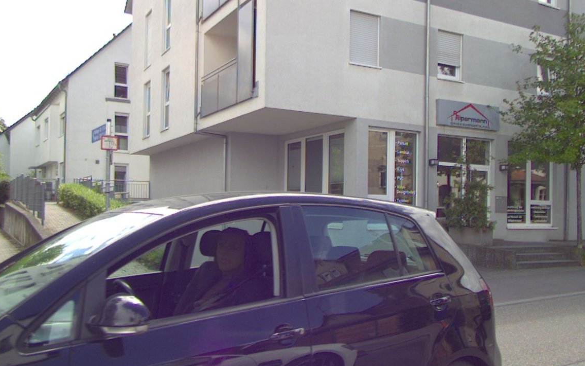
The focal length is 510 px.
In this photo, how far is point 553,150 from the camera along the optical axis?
14977mm

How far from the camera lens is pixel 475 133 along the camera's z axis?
53.0 ft

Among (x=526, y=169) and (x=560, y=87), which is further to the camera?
(x=526, y=169)

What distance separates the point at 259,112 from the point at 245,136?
125 inches

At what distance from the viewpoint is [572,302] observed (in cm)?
870

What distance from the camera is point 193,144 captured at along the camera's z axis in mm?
18476

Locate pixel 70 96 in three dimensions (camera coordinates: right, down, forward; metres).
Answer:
(-12.13, -4.58, 26.52)

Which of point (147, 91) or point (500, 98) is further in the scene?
point (147, 91)

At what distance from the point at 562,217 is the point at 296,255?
58.1ft

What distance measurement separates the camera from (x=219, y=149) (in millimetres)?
16493

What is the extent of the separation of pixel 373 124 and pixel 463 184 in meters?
2.79

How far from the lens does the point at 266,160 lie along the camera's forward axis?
16778 millimetres

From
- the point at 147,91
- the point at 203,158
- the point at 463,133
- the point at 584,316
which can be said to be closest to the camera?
the point at 584,316

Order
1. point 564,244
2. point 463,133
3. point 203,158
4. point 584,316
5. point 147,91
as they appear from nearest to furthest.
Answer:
point 584,316 → point 564,244 → point 463,133 → point 203,158 → point 147,91

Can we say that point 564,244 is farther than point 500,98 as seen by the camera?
No

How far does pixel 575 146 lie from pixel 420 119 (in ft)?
14.1

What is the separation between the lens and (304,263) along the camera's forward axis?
3105 millimetres

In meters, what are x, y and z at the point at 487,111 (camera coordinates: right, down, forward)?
(5.80, -2.05, 16.28)

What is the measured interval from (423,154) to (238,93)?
5.51 meters

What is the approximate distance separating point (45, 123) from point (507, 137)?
26.0 meters

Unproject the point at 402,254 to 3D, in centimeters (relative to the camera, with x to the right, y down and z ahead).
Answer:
(74, 48, 360)

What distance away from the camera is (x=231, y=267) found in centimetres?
367

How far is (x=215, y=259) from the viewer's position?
11.8 ft
